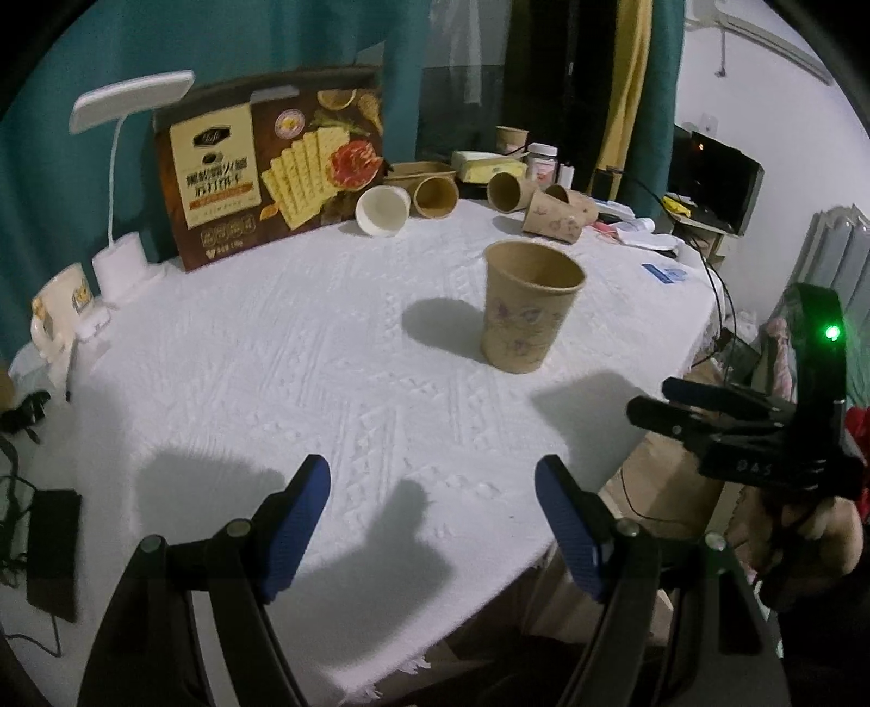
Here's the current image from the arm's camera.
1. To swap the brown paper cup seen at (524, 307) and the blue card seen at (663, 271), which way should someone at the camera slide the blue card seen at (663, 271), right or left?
left
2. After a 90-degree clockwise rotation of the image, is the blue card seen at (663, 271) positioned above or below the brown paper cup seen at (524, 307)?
below
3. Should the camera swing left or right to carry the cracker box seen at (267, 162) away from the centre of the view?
right
